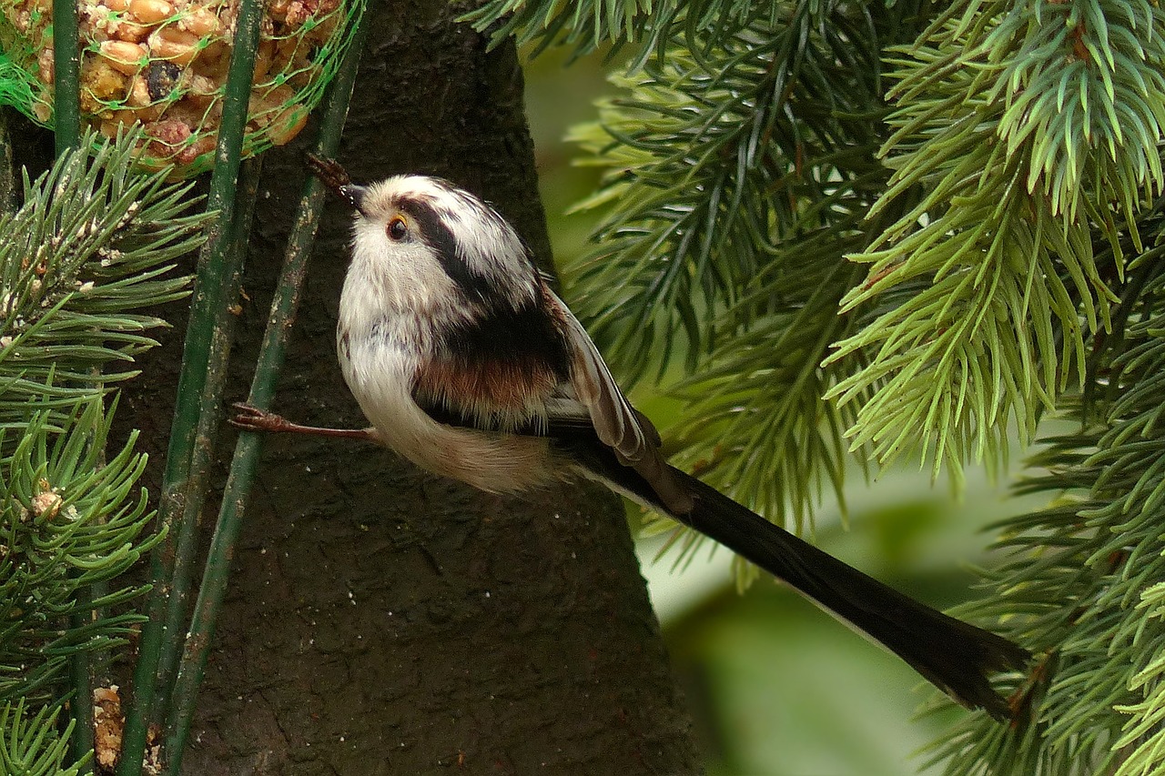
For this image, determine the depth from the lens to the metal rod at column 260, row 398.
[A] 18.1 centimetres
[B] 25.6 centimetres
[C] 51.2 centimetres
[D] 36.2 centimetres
[B] 25.6 centimetres

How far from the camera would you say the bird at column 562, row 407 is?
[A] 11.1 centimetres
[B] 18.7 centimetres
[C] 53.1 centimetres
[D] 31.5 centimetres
[D] 31.5 centimetres

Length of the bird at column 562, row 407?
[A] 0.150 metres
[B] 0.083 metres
[A] 0.150 metres

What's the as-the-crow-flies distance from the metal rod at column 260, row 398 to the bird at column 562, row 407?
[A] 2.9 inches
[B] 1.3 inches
[A] 2.9 inches

